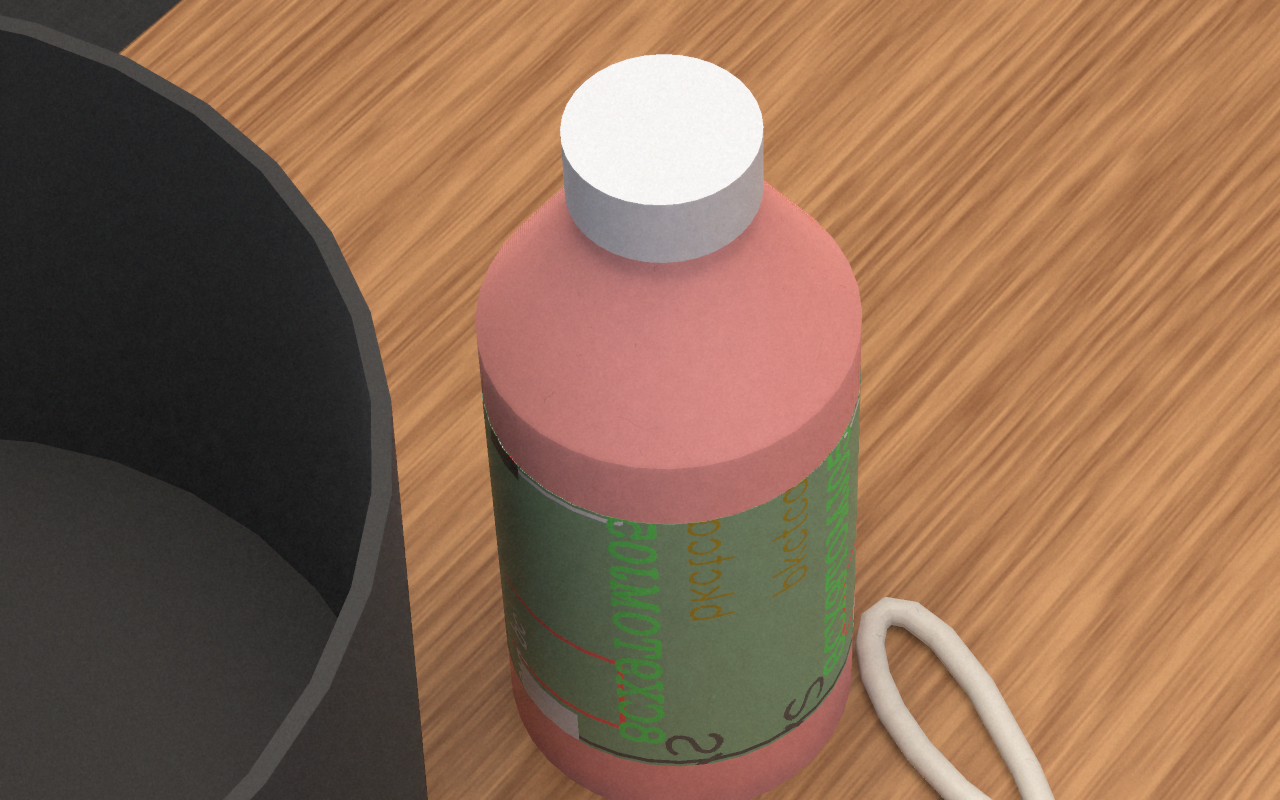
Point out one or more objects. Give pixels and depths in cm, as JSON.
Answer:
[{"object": "bottle", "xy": [673, 448], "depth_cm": 55.5}]

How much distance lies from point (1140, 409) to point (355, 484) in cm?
16.4

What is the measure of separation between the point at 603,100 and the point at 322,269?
0.06 meters

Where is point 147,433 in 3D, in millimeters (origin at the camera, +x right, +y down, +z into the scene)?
(-90, 6, 666)

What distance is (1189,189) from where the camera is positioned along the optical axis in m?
0.72

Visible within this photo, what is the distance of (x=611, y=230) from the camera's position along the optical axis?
53.9 cm

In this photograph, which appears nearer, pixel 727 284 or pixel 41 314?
pixel 727 284

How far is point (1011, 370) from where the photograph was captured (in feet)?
2.27

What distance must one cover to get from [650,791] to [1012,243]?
146 mm

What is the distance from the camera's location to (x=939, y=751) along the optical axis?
63.5cm

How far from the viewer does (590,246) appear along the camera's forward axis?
21.60 inches

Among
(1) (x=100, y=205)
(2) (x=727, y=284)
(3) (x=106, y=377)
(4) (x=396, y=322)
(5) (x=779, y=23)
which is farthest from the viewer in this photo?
(5) (x=779, y=23)

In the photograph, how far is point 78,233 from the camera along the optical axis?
629 millimetres

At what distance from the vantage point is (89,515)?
2.204ft

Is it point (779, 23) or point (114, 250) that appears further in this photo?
point (779, 23)

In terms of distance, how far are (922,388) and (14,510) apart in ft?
0.56

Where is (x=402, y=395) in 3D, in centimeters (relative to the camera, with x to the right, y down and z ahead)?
(-4.5, -0.1, 69.2)

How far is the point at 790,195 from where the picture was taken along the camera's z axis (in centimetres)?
72.0
